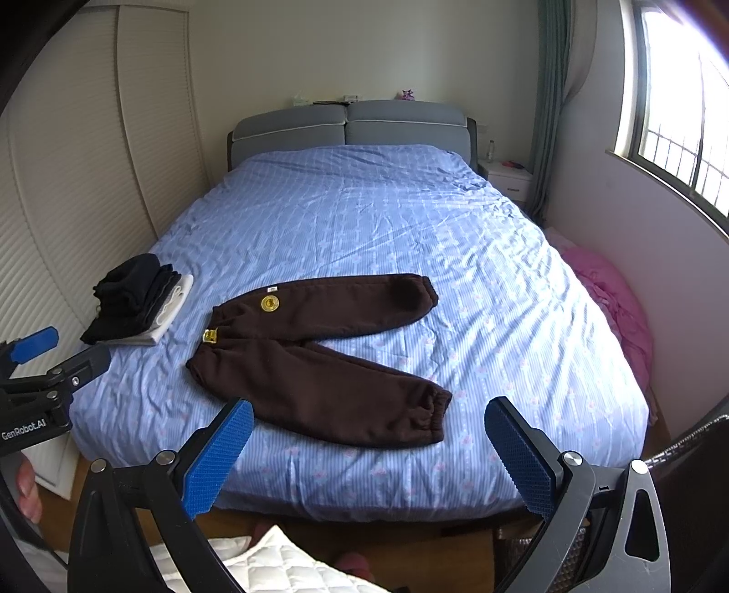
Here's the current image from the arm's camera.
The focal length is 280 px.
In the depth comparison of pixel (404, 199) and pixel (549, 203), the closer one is pixel (404, 199).
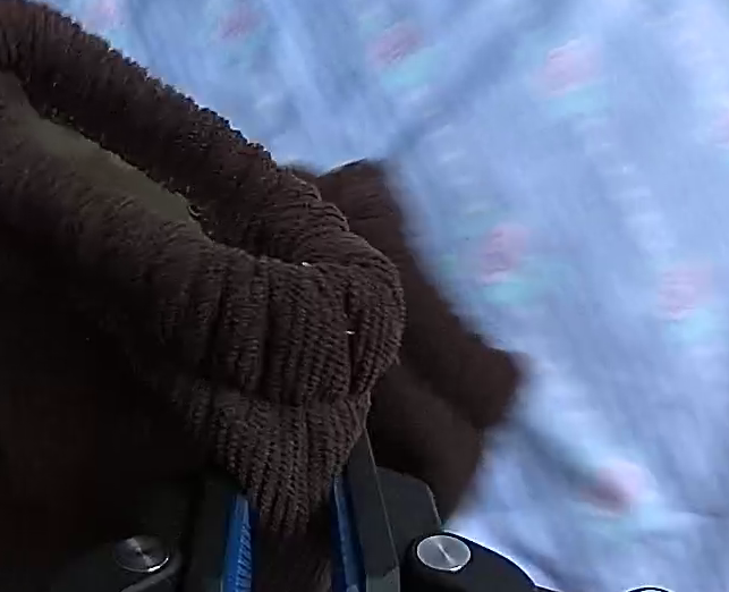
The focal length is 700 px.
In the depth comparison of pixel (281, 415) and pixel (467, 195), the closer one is pixel (281, 415).
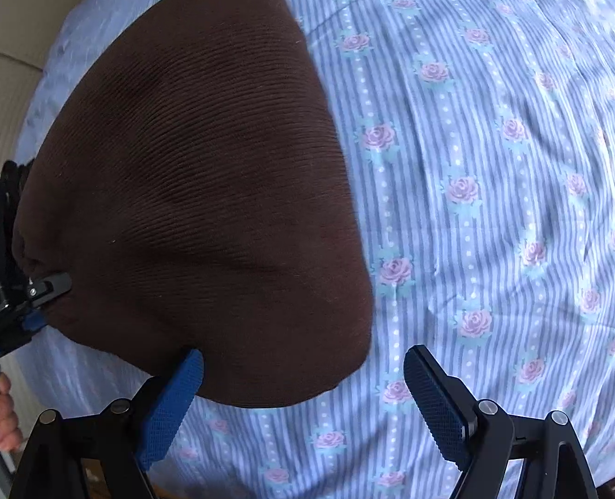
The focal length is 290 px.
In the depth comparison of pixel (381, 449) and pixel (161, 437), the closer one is pixel (161, 437).
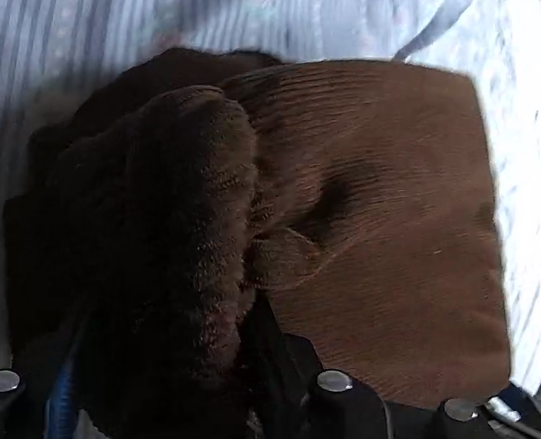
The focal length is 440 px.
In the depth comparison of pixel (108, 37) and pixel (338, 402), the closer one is pixel (338, 402).
